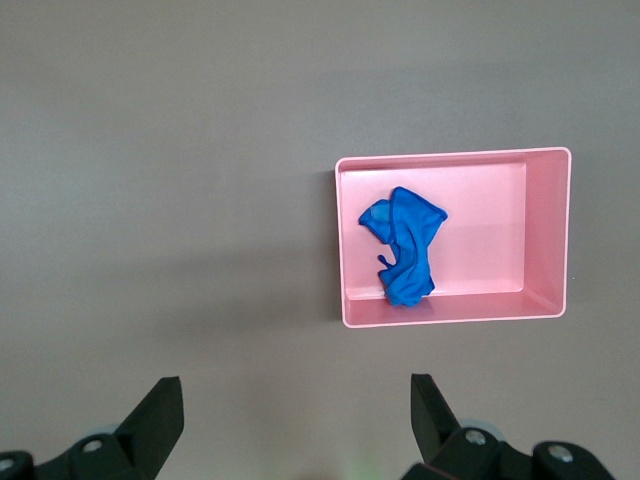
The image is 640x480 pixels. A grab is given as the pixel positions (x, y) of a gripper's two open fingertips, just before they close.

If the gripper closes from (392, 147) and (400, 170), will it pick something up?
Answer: Yes

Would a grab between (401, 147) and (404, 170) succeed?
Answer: Yes

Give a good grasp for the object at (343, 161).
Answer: [[401, 148], [406, 168]]

